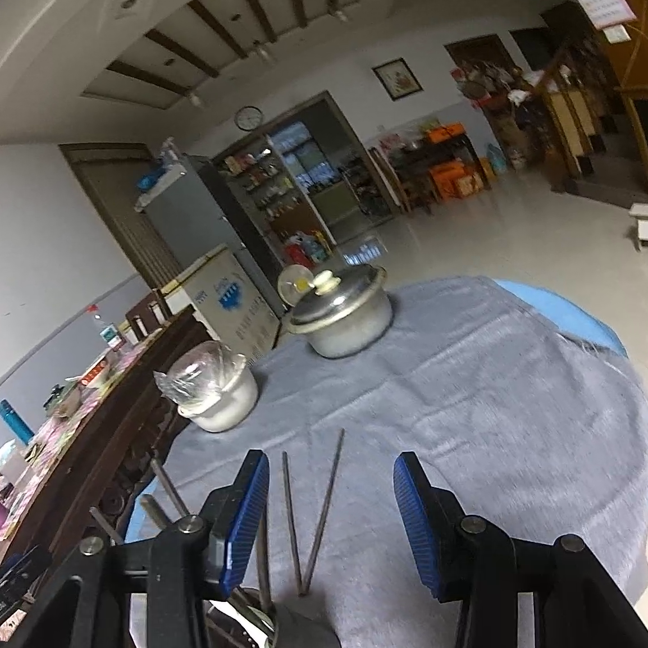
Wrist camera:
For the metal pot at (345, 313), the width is 6.5 inches.
